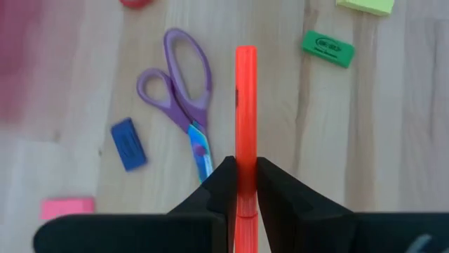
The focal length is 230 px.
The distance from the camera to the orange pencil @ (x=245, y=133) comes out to 9.8 cm.
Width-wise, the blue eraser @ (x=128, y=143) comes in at 2.3 cm.
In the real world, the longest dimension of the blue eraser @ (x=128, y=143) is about 4.8 cm.
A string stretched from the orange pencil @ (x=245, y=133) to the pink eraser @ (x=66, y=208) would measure 21.5 cm.
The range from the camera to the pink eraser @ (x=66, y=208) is 21.7 cm.
